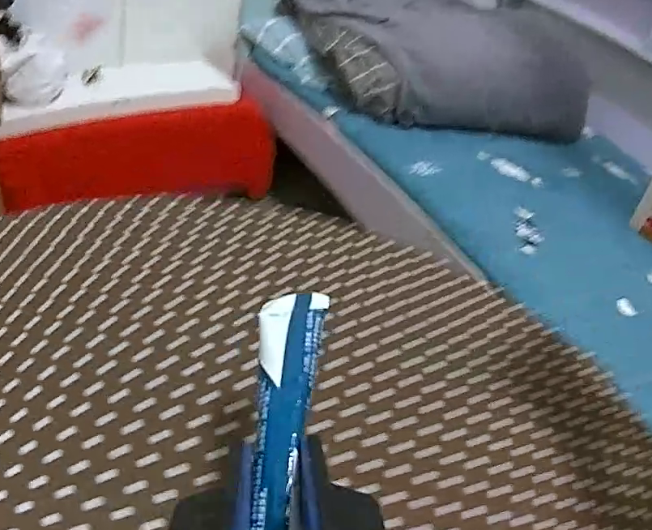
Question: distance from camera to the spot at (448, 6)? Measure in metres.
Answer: Depth: 1.384 metres.

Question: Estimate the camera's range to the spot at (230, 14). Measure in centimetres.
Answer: The depth is 145.6 centimetres.

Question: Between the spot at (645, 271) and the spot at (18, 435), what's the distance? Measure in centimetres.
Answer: I get 116.2 centimetres.

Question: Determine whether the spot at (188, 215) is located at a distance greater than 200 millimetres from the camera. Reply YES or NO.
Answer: YES

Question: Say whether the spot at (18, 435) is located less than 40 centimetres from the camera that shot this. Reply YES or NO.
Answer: YES

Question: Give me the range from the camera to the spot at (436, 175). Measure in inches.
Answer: Roughly 41.0 inches.

